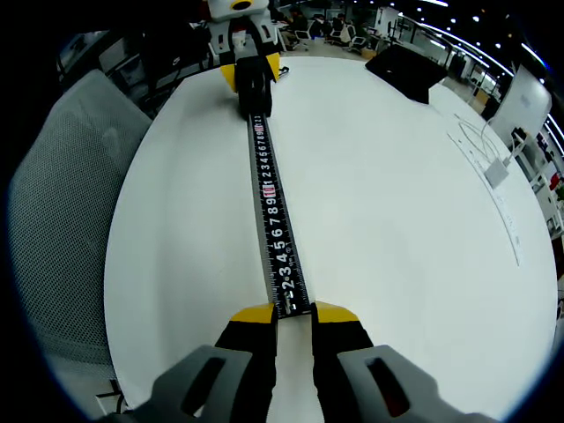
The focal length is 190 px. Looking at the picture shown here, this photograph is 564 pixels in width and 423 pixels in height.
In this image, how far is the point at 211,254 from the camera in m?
0.145

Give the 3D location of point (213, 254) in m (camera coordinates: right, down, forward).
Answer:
(-0.063, 0.031, 0.145)

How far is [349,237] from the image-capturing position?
15.3cm

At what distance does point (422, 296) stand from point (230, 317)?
0.535ft

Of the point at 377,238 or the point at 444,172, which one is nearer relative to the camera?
the point at 377,238

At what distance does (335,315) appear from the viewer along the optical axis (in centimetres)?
8.8

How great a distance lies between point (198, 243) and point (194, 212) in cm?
3.3

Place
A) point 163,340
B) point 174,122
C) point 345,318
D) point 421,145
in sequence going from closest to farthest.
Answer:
point 345,318 < point 163,340 < point 421,145 < point 174,122

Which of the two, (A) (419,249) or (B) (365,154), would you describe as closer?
(A) (419,249)

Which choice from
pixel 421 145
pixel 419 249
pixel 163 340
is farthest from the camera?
pixel 421 145

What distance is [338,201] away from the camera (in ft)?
0.557

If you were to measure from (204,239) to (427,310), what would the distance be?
0.211m

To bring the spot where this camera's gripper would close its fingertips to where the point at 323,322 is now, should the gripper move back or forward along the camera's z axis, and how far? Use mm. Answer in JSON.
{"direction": "back", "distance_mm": 43}

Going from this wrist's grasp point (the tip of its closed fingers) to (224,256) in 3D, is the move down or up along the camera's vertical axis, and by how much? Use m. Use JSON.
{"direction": "up", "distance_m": 0.029}

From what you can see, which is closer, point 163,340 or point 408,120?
point 163,340

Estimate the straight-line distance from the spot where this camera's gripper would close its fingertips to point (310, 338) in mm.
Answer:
31

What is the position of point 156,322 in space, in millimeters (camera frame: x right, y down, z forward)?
(-116, 92, 113)

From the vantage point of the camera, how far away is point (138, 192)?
0.178m

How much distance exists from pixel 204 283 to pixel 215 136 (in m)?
0.185

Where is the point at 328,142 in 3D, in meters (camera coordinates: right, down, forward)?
(0.047, -0.090, 0.210)

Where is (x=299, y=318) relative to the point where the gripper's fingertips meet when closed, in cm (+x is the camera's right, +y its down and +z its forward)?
(0.3, 1.1, -0.6)

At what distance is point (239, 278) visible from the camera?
136mm

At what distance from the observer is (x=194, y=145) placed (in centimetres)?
21.3

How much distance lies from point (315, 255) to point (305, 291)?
0.034 meters

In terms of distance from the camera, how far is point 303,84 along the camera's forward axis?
30.4 centimetres

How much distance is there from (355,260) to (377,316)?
0.168 feet

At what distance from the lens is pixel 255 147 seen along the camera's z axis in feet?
0.623
